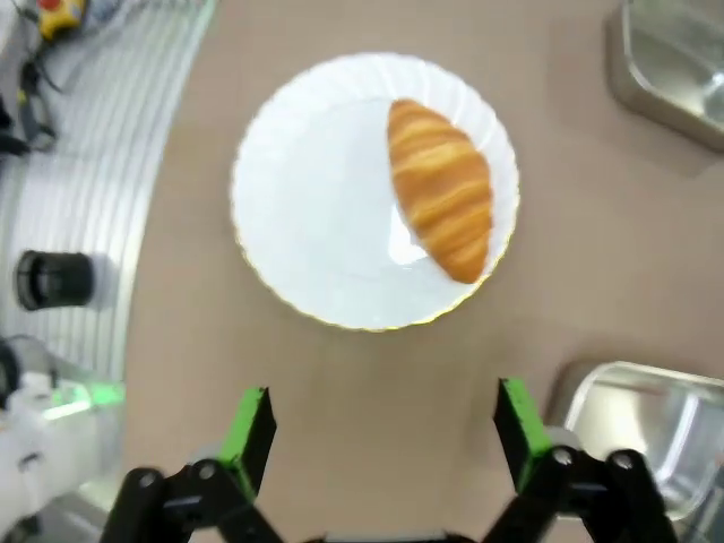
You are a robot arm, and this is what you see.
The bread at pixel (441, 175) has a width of 7 centimetres.
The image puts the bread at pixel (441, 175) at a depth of 26 centimetres.
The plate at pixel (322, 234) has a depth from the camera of 31 centimetres.
